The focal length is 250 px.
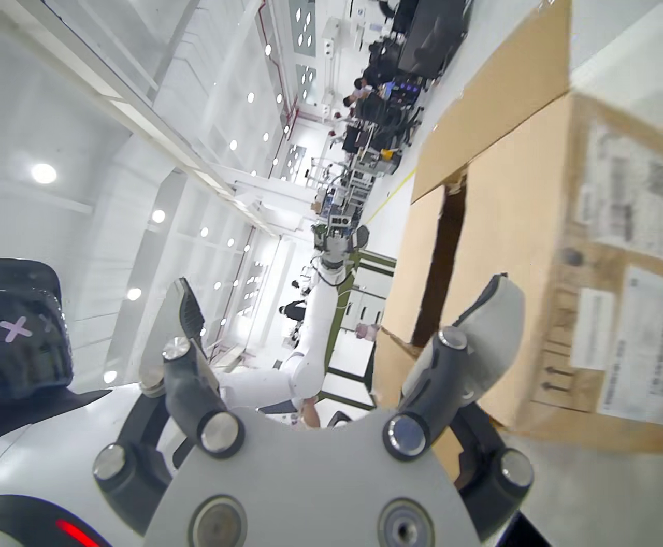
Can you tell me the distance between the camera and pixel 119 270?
4299 mm

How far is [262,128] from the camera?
6.672 metres

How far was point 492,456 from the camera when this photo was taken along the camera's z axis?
2.63 inches

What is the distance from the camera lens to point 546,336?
139 mm

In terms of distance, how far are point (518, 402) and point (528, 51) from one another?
0.282 m

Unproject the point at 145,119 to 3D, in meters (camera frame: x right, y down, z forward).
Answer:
(-2.894, -2.291, 3.909)

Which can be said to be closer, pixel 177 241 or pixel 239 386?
pixel 239 386

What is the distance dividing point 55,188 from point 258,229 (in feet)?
15.775

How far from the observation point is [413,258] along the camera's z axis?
14.88 inches

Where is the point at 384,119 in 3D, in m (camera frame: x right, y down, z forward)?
(1.010, -2.292, 3.985)

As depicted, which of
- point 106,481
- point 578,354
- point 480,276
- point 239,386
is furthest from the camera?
point 239,386

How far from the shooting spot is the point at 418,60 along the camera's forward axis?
295.5 cm

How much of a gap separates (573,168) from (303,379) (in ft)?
2.252

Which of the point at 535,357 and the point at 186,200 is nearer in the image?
the point at 535,357

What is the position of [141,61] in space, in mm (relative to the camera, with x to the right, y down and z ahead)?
(-2969, -3244, 3790)

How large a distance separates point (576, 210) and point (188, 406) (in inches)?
8.50

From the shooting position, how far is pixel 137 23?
3.528 meters

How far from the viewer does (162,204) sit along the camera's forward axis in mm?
5097

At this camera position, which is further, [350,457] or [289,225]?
[289,225]

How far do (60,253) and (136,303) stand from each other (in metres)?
1.604

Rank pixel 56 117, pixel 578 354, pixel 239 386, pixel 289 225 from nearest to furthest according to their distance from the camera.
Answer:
1. pixel 578 354
2. pixel 239 386
3. pixel 56 117
4. pixel 289 225

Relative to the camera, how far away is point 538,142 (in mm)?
170

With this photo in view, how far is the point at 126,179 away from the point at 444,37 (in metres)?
5.245
